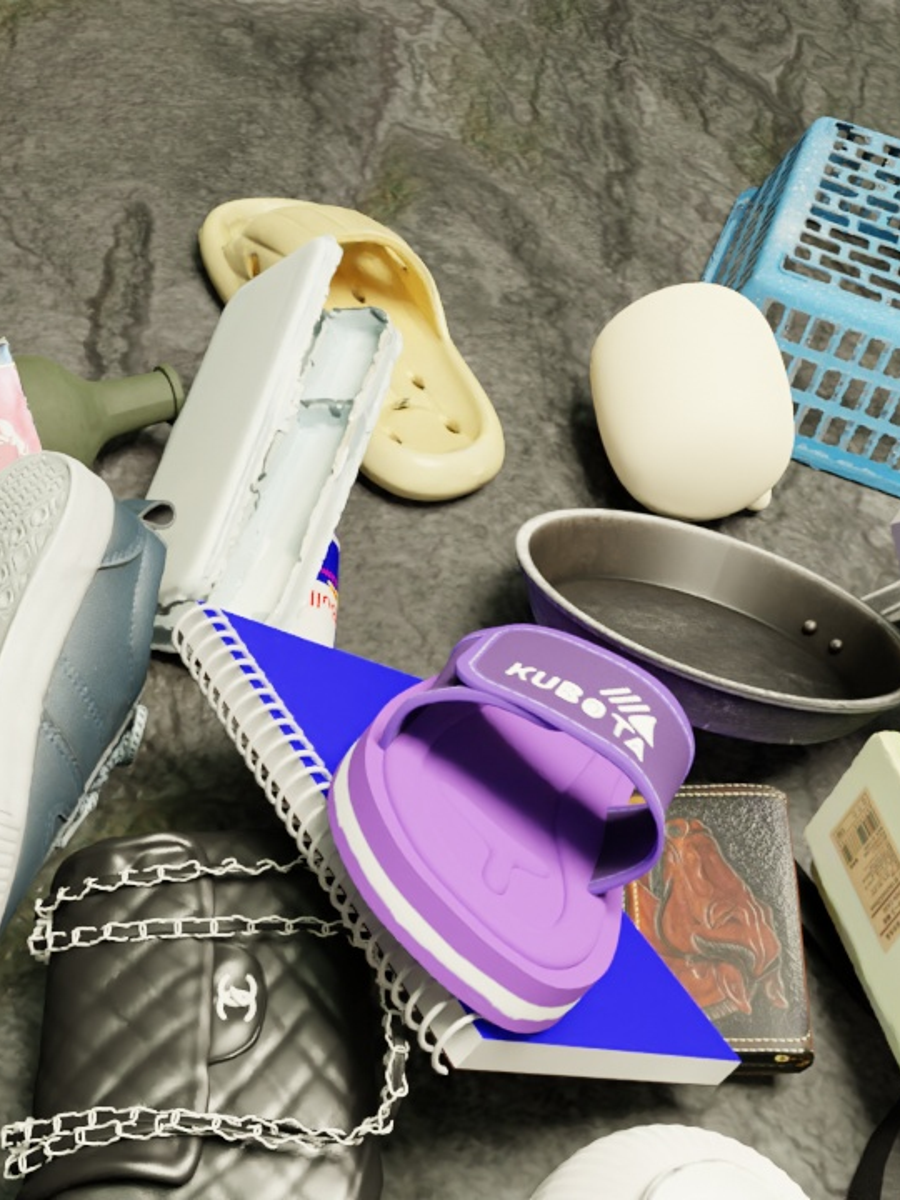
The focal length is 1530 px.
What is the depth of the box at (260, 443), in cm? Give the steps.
Edge pixels: (316, 238), (231, 611)
Actual size across the view ≈ 18.3 cm
Size in the image = √((316 − 231)² + (611 − 238)²) = 383 px
Distance from the camera = focal length × actual size / size in the image = 1530 × 18.3 / 383 = 73.1 cm
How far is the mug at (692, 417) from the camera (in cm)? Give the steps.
Edge pixels: (695, 282), (695, 522)
Actual size across the view ≈ 12.5 cm
Size in the image = 522 − 282 = 240 px
Distance from the camera = focal length × actual size / size in the image = 1530 × 12.5 / 240 = 79.7 cm
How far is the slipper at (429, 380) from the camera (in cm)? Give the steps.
Edge pixels: (240, 198), (479, 489)
Actual size across the view ≈ 20.6 cm
Size in the image = √((479 − 240)² + (489 − 198)²) = 377 px
Distance from the camera = focal length × actual size / size in the image = 1530 × 20.6 / 377 = 83.6 cm
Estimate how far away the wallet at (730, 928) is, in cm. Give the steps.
Edge pixels: (710, 784), (740, 1071)
Actual size across the view ≈ 11.7 cm
Size in the image = √((740 − 710)² + (1071 − 784)²) = 289 px
Distance from the camera = focal length × actual size / size in the image = 1530 × 11.7 / 289 = 61.9 cm
